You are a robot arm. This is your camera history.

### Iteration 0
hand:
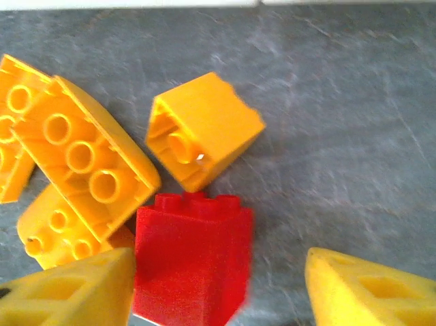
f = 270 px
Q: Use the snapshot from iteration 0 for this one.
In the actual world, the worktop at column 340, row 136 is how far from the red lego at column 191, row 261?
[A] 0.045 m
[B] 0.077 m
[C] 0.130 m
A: B

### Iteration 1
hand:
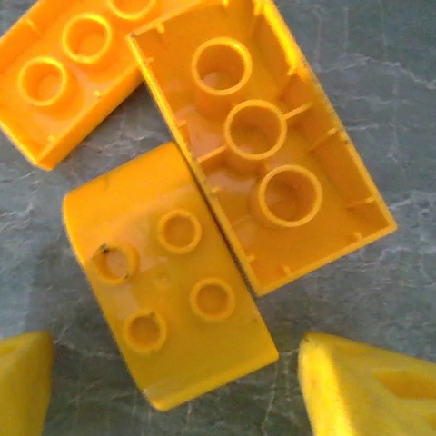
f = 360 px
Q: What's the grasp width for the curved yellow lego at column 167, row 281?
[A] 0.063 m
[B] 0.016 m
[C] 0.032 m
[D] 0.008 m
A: C
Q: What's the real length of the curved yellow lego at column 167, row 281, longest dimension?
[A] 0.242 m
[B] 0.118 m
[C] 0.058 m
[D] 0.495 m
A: C
